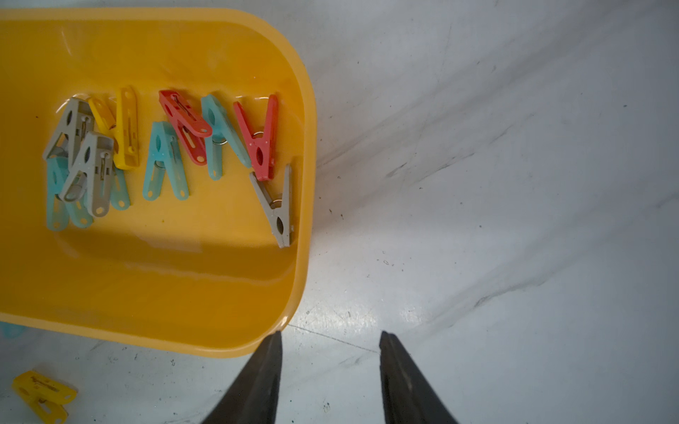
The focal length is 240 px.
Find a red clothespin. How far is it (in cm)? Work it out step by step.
Position in the image: (185, 119)
Edges: (175, 131), (201, 117)
Apparent span = √((201 − 175)² + (131 − 117)²) = 30 px
Real span ≈ 2.2 cm
Depth = focal length × real span / apparent span = 240 × 2.2 / 30 = 17.6 cm
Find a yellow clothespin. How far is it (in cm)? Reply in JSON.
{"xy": [53, 392], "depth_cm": 21.6}
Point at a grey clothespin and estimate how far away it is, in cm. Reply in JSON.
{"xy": [90, 175], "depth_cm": 17.0}
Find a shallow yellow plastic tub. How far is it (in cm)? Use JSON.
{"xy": [178, 276], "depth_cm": 19.2}
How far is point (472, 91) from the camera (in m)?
0.162
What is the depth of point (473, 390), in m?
0.177
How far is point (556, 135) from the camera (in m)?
0.158
